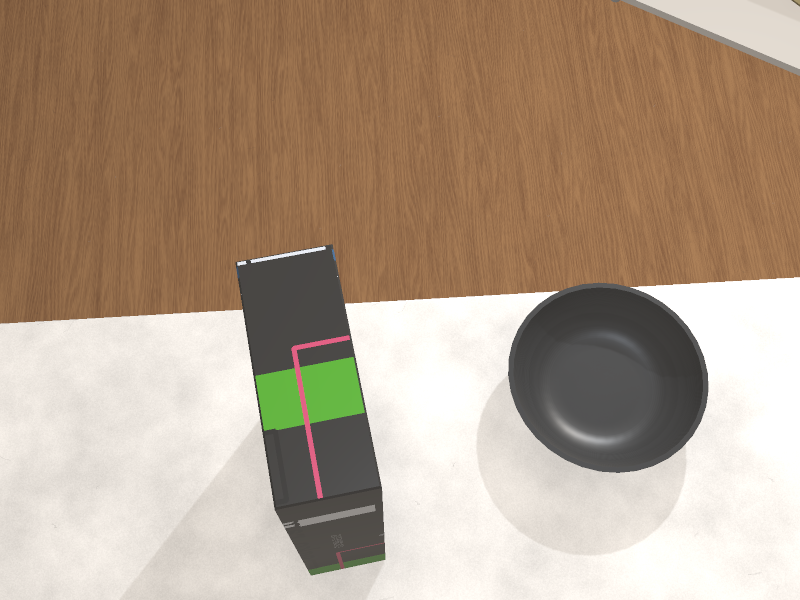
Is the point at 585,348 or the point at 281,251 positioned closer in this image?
the point at 585,348

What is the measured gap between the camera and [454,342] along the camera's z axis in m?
0.585

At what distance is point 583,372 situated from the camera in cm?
57.4

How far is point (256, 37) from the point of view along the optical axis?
168.7 cm

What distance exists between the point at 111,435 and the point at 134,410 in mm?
19

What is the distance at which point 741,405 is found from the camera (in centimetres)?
57.1

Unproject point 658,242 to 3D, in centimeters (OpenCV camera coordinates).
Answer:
(40.0, -8.9, 153.9)

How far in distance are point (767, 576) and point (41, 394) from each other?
0.415m

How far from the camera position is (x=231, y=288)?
150.4cm

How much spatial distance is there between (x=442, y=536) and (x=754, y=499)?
0.570ft

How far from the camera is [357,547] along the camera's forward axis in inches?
18.93

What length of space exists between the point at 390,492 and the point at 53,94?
4.284 ft

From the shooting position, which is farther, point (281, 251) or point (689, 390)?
point (281, 251)

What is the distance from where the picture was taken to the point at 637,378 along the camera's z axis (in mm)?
572

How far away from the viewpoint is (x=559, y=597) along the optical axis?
1.733 ft

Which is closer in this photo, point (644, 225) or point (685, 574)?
point (685, 574)

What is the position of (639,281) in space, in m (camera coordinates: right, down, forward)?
(0.364, -0.028, 1.513)
